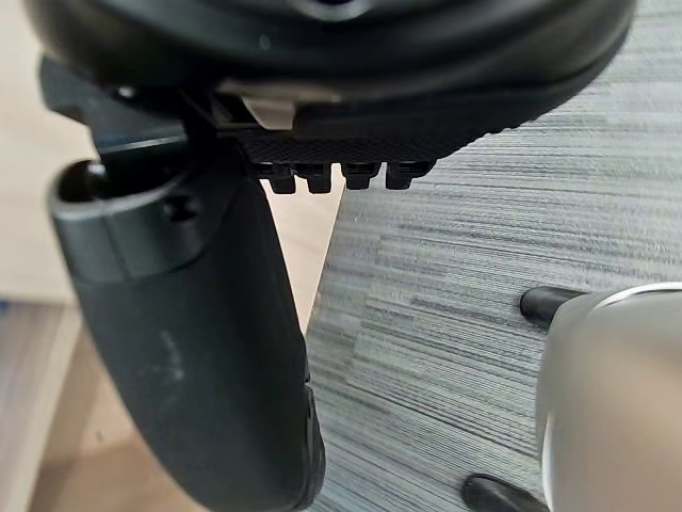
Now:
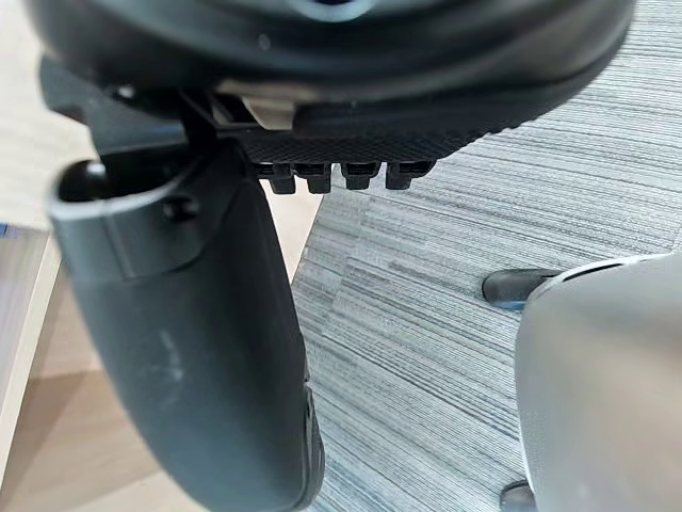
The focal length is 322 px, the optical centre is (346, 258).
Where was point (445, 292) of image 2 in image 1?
[476, 323]
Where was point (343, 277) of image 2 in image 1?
[363, 319]
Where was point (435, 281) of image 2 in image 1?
[463, 312]
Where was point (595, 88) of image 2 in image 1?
[583, 114]
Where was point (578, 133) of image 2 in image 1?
[577, 157]
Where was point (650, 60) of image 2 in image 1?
[631, 85]
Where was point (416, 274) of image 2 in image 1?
[441, 308]
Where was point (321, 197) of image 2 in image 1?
[329, 240]
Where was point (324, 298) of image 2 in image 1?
[344, 343]
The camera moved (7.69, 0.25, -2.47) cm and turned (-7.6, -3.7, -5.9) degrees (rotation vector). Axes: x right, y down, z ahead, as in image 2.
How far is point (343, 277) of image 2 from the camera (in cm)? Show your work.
Same point in image 1: (363, 319)
Lens distortion: small
Corrected for the turn = (363, 319) rotated by (7.6, 3.7, 5.9) degrees = (379, 278)
Parallax in x = 379 - 343 = 36 px
Pixels from centre = 379 - 346 = 33 px
Depth = (focal length * move right - pixels from centre * move ahead) / parallax = (322 * 7.69 - 33 * (-2.47)) / 36 = (2476.18 - (-81.51)) / 36 = 2557.69 / 36 = 71.0 cm
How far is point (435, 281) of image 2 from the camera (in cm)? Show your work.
Same point in image 1: (463, 312)
Lens distortion: small
Corrected for the turn = (463, 312) rotated by (7.6, 3.7, 5.9) degrees = (481, 283)
Parallax in x = 481 - 435 = 46 px
Pixels from centre = 481 - 346 = 135 px
Depth = (focal length * move right - pixels from centre * move ahead) / parallax = (322 * 7.69 - 135 * (-2.47)) / 46 = (2476.18 - (-333.45)) / 46 = 2809.63 / 46 = 61.1 cm
